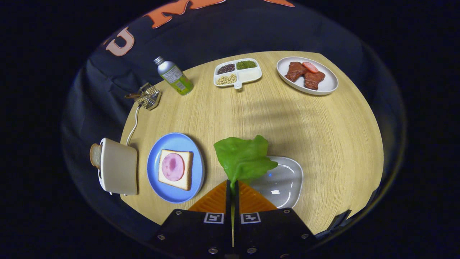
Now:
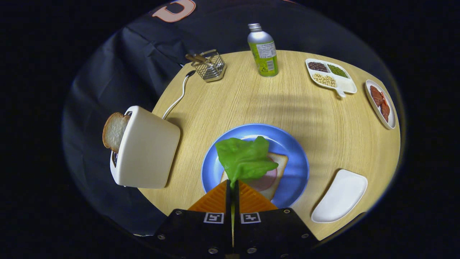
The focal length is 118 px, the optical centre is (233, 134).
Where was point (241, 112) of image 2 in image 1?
[167, 128]
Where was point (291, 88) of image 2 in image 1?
[199, 98]
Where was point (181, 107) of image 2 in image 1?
[136, 134]
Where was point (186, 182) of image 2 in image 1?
[147, 187]
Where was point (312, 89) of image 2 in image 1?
[215, 92]
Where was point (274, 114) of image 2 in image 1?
[185, 123]
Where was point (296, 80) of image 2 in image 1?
[204, 90]
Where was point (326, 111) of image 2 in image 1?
[224, 107]
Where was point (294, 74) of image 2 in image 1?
[204, 84]
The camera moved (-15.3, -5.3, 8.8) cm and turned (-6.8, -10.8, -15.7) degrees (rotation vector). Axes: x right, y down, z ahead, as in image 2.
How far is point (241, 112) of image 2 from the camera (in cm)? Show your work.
Same point in image 1: (167, 128)
Lens distortion: too large to triangulate
Depth by eye: about 28.7 cm
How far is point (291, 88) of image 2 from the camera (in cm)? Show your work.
Same point in image 1: (199, 98)
Lens distortion: too large to triangulate
Depth by eye: about 26.1 cm
